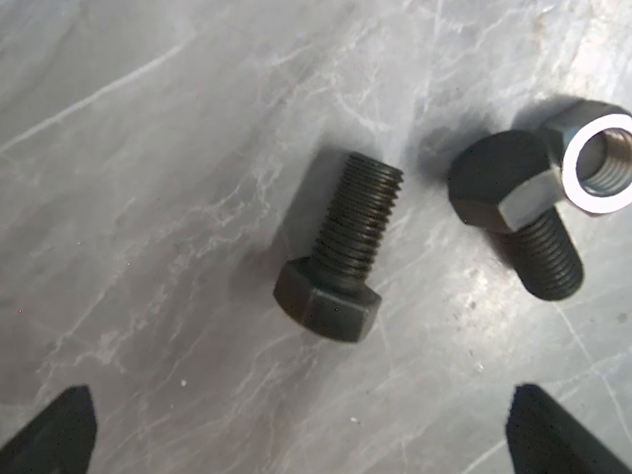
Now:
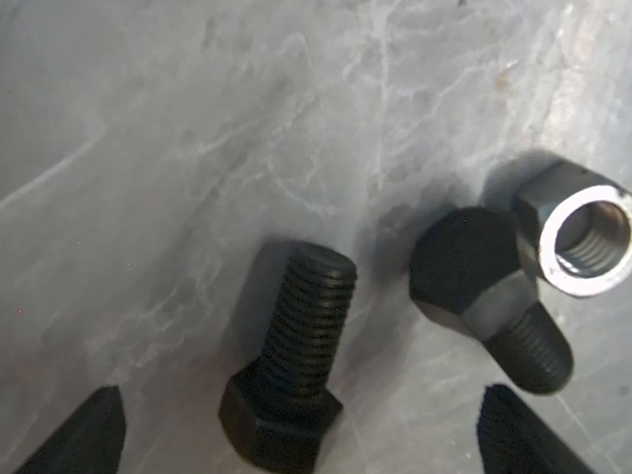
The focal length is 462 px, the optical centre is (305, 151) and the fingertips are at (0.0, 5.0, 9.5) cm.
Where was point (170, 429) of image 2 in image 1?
[219, 318]
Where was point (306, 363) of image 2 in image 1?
[357, 247]
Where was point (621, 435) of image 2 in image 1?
[617, 360]
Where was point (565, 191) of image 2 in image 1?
[587, 118]
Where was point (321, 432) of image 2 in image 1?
[365, 309]
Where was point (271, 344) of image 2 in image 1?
[325, 232]
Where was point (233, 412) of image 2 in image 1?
[290, 287]
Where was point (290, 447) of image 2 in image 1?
[340, 316]
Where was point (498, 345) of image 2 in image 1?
[521, 245]
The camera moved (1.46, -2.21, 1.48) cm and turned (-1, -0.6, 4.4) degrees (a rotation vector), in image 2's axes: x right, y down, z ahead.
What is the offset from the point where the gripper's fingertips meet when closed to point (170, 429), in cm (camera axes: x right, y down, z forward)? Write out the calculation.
Match in image 1: (219, 318)
Lens distortion: small
With the camera's turn undone = (219, 318) rotated by (1, 0.6, -4.4) degrees = (237, 315)
Shift in y = 315 - 429 = -114 px
Pixels from centre = 315 - 151 = 164 px
Depth = (focal length × move down - pixels from centre × move ahead) / shift = (462 × (-2.21) - 164 × 1.48) / (-114) = (-1021.02 - 242.72) / (-114) = -1263.74 / (-114) = 11.1 cm
Right of the camera ≈ -3.2 cm
Down from the camera ≈ 6.3 cm
From the fingertips = (right, down, depth) - fingertips = (-3.2, 6.3, 11.1) - (0.0, 5.0, 9.5) = (-3.2, 1.3, 1.6) cm
If I closed now, would that point be between the fingertips? maybe
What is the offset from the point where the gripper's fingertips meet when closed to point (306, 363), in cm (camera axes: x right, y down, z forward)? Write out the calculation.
Match in image 1: (357, 247)
Lens distortion: small
With the camera's turn undone = (357, 247) rotated by (1, 0.6, -4.4) degrees = (369, 234)
Shift in y = 234 - 363 = -129 px
Pixels from centre = 234 - 151 = 83 px
Depth = (focal length × move down - pixels from centre × move ahead) / shift = (462 × (-2.21) - 83 × 1.48) / (-129) = (-1021.02 - 122.84) / (-129) = -1143.86 / (-129) = 8.9 cm
Right of the camera ≈ 0.0 cm
Down from the camera ≈ 3.8 cm
From the fingertips = (right, down, depth) - fingertips = (0.0, 3.8, 8.9) - (0.0, 5.0, 9.5) = (0.0, -1.2, -0.6) cm
If I closed now, would that point be between the fingertips? maybe
